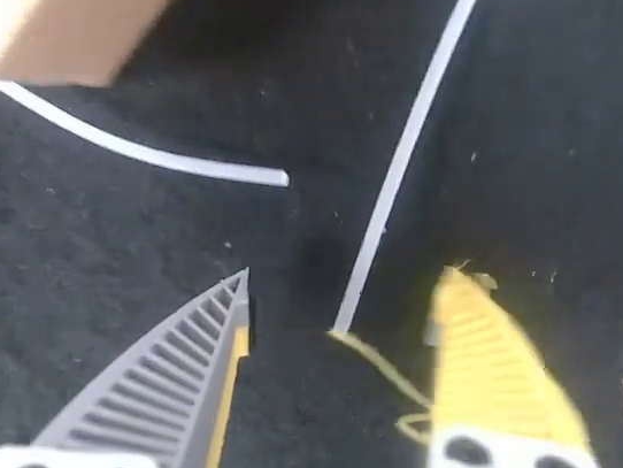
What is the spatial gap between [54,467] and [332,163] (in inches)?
3.49

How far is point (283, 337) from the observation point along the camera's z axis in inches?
5.66

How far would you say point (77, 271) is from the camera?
0.140 meters

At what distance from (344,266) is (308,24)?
6.2 cm

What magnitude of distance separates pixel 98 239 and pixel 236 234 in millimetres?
36

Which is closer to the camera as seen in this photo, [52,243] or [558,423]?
[558,423]

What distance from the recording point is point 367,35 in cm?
12.6

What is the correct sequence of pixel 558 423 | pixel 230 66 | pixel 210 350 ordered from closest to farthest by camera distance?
1. pixel 558 423
2. pixel 210 350
3. pixel 230 66

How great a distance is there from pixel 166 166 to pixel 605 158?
0.111m

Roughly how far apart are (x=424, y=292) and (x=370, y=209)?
2.7cm

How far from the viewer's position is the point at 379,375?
0.146 m

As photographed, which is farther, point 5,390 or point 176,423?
point 5,390

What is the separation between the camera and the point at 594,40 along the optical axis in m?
0.125

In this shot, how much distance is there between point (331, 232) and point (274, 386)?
0.153ft

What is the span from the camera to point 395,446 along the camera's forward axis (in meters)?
0.151

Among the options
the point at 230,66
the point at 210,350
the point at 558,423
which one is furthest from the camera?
the point at 230,66

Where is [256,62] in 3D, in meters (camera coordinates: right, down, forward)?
(-0.014, -0.043, 0.128)

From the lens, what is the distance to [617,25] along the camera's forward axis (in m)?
0.124

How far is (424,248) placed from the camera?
13.8cm

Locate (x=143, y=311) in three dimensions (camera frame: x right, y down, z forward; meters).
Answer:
(-0.046, 0.021, 0.142)

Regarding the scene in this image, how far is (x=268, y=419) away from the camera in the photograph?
14.9cm

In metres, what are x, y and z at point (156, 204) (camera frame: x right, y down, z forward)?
(-0.040, -0.008, 0.136)
